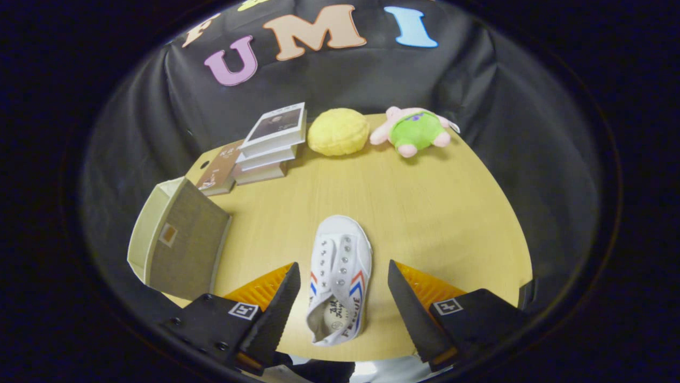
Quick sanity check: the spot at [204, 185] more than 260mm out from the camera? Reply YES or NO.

YES

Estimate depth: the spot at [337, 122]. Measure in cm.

41cm.

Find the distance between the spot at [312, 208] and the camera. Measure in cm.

It's about 37cm away.

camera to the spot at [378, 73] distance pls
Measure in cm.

Estimated at 55cm.

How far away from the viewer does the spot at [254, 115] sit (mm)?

About 740mm from the camera.

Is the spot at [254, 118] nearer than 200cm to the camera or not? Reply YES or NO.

YES

